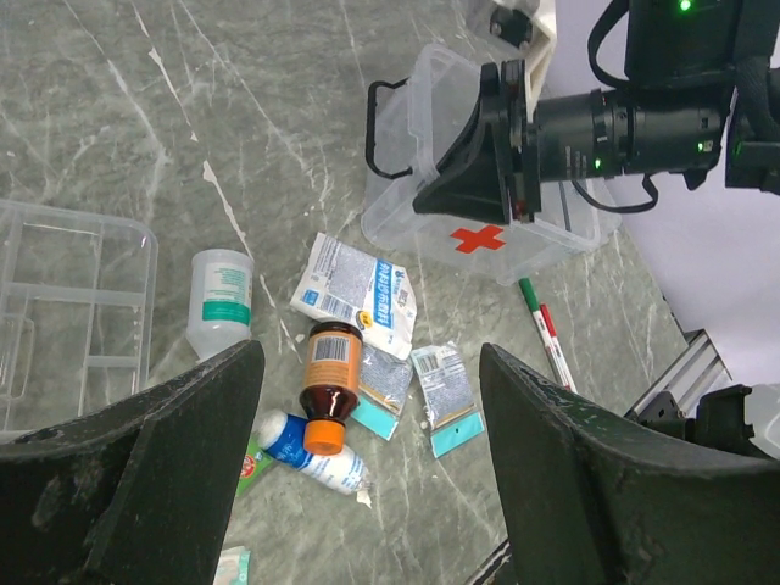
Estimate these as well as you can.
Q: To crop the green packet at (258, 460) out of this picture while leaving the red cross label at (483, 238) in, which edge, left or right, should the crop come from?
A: left
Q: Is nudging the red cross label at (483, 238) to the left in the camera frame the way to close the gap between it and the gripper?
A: yes
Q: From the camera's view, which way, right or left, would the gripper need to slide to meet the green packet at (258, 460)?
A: left
